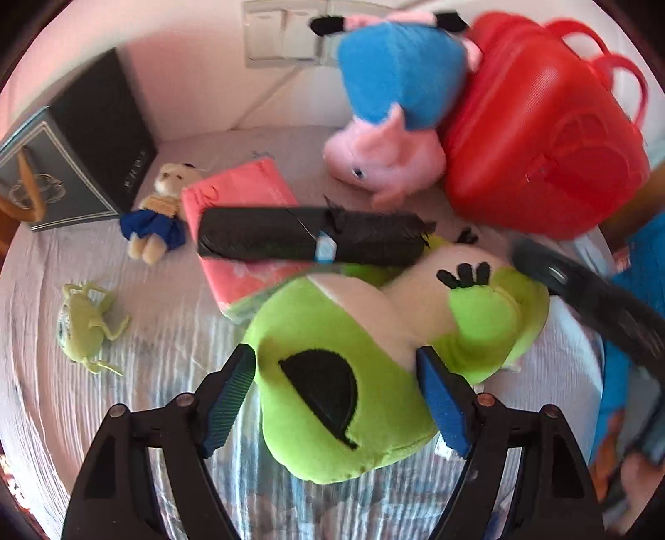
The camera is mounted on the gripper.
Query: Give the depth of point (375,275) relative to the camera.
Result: about 183 mm
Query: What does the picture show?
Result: A two-fingered gripper reaches toward a green plush toy on a cloth-covered surface, with other soft toys, a toy frog, a black roll, a dark gift bag and a red case around it.
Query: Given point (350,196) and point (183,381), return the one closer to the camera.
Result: point (183,381)
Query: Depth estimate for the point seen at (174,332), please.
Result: about 199 mm
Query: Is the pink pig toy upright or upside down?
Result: The pink pig toy is upside down.
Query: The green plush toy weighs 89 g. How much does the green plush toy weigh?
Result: The green plush toy weighs 89 g.
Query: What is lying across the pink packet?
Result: A black roll
